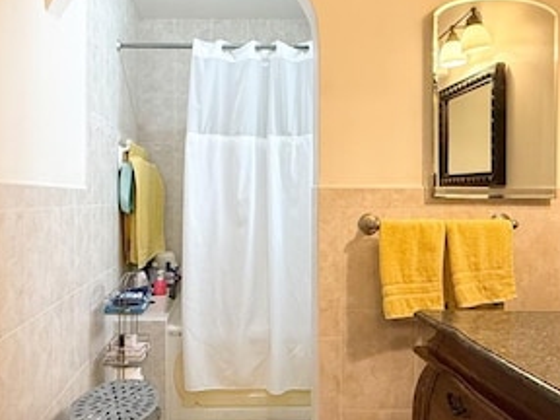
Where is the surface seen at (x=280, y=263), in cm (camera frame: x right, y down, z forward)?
(-1, 30, 253)

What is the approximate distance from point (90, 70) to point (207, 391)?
68.1 inches

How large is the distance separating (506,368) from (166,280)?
220 cm

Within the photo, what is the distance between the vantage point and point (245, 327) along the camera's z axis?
248 centimetres

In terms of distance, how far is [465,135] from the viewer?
4.91 feet

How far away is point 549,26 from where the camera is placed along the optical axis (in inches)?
60.2

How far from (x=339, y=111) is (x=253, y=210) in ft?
3.90

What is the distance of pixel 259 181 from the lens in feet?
8.49

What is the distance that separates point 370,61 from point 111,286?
167 centimetres

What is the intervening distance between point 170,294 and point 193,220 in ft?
1.96

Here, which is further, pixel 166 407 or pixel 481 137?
pixel 166 407

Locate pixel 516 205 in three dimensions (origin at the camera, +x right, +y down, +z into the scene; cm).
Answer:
(74, -2, 153)

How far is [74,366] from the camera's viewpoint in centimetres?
166

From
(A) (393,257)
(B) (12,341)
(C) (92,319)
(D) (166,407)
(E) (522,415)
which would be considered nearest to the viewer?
(E) (522,415)

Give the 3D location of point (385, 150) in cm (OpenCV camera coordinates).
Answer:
(32, -19, 149)

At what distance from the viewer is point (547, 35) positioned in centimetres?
153

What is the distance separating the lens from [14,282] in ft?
3.79

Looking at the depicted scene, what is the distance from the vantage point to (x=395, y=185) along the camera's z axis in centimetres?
149

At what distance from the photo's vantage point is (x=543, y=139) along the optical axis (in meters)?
1.53

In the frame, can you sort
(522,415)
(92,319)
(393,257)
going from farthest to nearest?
(92,319) > (393,257) > (522,415)

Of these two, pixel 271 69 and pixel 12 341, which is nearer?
pixel 12 341

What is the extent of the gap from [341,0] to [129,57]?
6.55 feet
